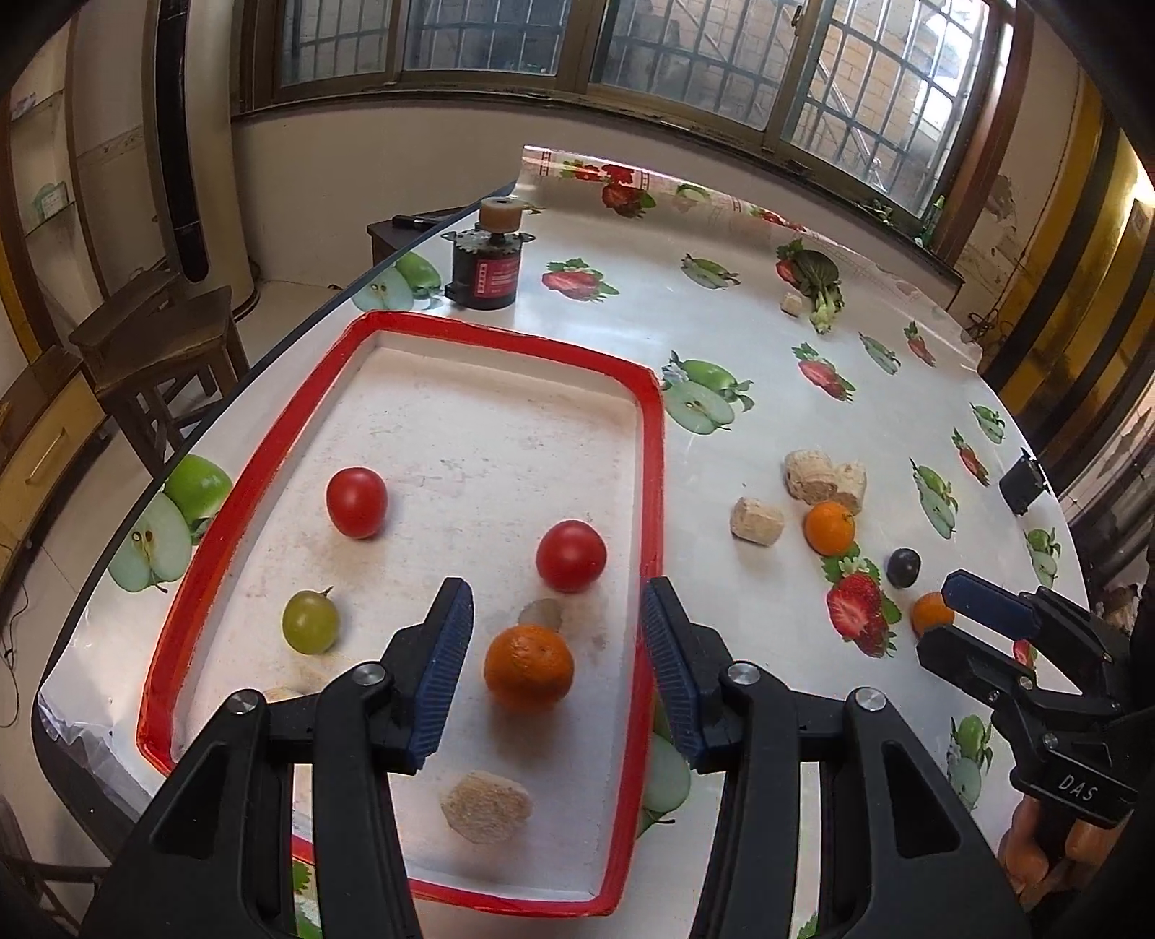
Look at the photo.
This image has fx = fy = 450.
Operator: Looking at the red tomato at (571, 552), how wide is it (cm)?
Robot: 3cm
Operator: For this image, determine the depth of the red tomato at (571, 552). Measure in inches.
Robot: 8in
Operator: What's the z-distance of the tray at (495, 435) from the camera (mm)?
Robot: 261mm
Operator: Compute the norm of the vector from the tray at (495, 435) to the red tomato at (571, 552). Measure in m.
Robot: 0.10m
